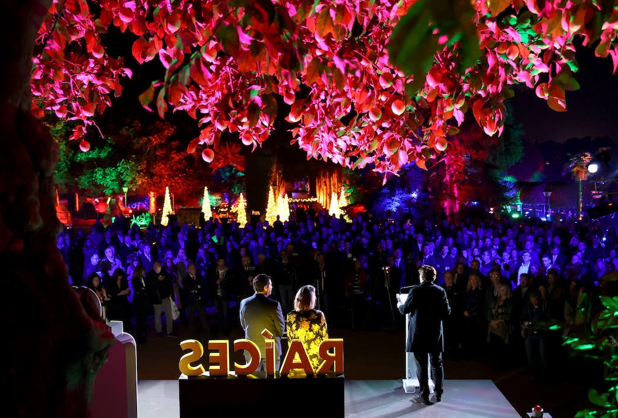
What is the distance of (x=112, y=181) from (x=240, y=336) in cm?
2200

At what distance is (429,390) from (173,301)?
628 centimetres

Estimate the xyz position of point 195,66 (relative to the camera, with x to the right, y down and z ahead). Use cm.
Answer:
(-66, -83, 347)

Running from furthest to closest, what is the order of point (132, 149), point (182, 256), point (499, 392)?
point (132, 149) → point (182, 256) → point (499, 392)

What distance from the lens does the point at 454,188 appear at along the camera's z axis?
112 feet

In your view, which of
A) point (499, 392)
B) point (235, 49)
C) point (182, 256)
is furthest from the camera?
point (182, 256)

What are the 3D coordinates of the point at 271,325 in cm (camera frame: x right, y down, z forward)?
(-47, 145, 743)

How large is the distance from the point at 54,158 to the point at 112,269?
10.1 m

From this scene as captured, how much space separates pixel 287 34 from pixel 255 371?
4296 millimetres

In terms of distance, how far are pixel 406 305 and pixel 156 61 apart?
24258 millimetres

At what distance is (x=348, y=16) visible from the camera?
3.75 m

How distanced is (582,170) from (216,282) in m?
29.1

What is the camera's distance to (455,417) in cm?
740

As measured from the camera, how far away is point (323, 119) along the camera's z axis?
596 cm

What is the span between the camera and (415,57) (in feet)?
5.29

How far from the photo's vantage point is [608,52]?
165 inches

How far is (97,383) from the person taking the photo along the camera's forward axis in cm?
653

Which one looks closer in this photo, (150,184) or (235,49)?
(235,49)

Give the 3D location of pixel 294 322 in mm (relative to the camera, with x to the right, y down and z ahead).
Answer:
(-177, 1341, 7059)

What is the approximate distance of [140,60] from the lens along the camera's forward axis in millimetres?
4940

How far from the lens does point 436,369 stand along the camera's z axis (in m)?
7.97

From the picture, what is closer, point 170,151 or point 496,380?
point 496,380

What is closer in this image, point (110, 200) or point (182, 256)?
point (182, 256)
